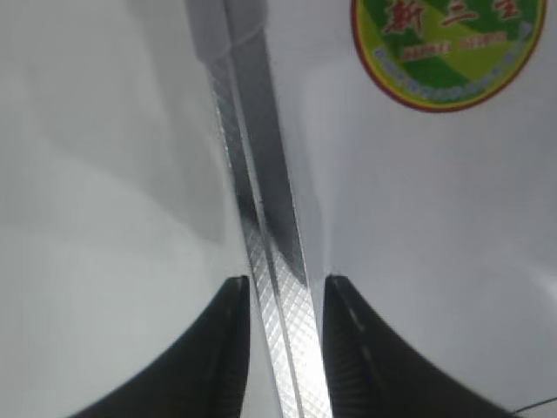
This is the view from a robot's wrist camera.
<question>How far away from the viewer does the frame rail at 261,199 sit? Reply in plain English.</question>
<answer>The depth is 5 inches.</answer>
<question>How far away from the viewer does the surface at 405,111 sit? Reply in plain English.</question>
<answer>The depth is 5 inches.</answer>
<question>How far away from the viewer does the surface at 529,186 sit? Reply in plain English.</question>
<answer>The depth is 5 inches.</answer>
